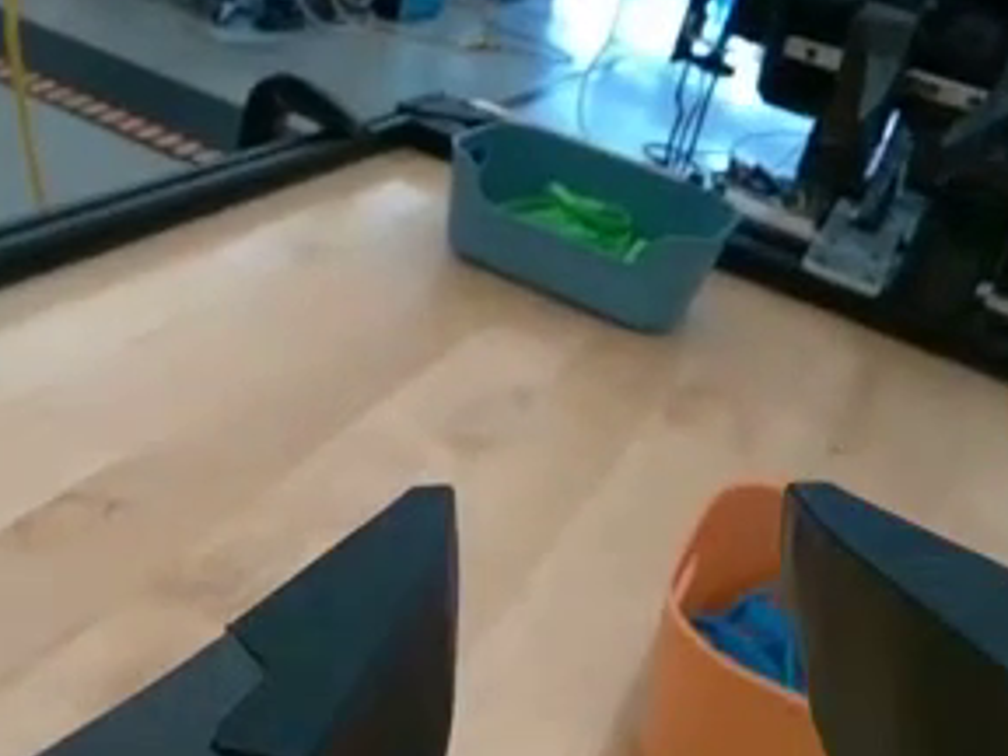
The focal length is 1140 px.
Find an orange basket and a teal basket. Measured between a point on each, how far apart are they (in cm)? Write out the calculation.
Orange basket: at (729, 743), depth ≈ 29.8 cm
Teal basket: at (512, 162), depth ≈ 68.0 cm
Offset across the image ≈ 22.4 cm
Depth offset = 68.0 - 29.8 = 38.2 cm
Straight-line distance = √(offset across the image² + depth offset²) = √(22.4² + 38.2²) = 44.3 cm
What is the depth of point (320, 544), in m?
0.38
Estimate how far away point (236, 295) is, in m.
0.52
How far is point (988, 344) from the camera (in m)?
0.69
